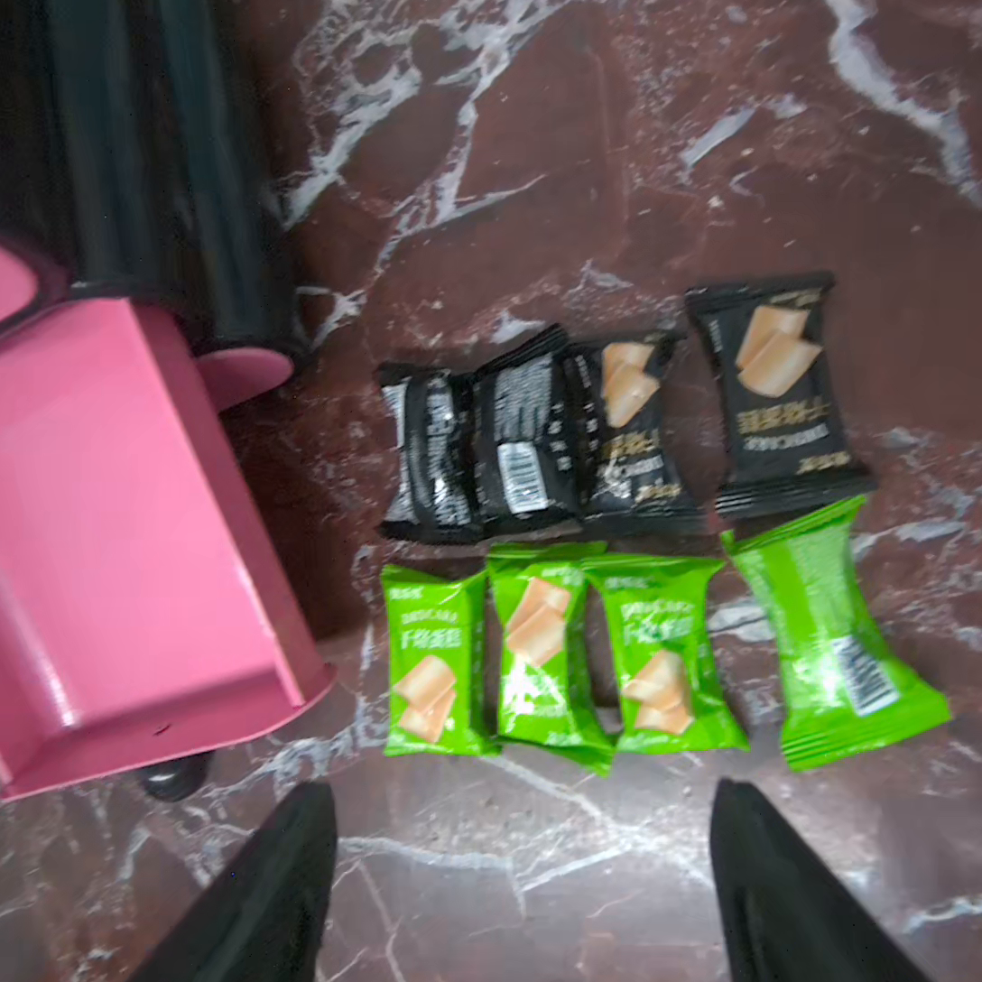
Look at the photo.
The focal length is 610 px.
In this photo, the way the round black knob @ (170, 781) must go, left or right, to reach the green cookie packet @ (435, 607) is right.
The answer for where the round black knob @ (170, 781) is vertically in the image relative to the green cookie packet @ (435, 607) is down.
